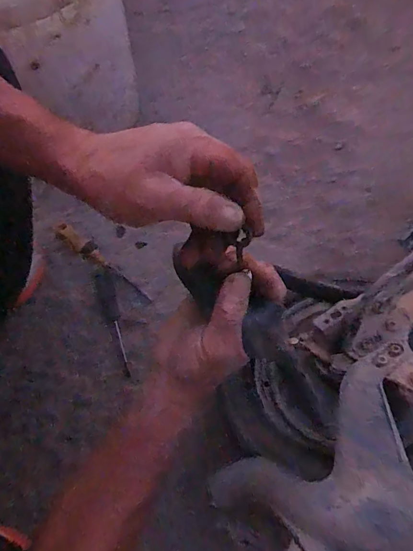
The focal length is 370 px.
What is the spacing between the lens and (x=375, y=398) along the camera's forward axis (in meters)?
0.406

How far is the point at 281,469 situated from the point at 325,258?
1.215ft

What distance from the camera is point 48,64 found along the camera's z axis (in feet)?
1.639

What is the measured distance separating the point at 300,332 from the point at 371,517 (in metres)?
0.206

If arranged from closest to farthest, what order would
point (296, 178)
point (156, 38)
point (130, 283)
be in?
point (130, 283)
point (296, 178)
point (156, 38)

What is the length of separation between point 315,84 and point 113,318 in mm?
656

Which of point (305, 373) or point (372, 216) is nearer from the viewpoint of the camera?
point (305, 373)

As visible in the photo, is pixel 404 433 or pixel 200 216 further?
pixel 404 433

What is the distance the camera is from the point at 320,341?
46.5 centimetres

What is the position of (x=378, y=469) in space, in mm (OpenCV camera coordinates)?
(176, 199, 381)

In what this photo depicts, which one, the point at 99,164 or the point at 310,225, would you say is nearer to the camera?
the point at 99,164

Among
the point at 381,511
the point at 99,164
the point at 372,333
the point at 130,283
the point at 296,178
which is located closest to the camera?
the point at 99,164

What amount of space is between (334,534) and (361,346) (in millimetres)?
192

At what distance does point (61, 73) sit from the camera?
521 mm

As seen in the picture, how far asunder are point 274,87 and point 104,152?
2.278 feet

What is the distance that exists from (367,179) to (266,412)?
1.697ft

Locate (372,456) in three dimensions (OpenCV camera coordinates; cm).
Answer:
(17.4, 19.0, 39.0)

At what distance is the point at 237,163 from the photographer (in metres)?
0.246

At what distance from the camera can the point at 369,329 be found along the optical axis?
43.0 centimetres

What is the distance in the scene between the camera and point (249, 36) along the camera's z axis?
888mm

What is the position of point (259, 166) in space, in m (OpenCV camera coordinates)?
(0.108, -0.221, 0.755)

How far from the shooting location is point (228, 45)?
2.894 feet

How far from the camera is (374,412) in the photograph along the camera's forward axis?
0.406 m
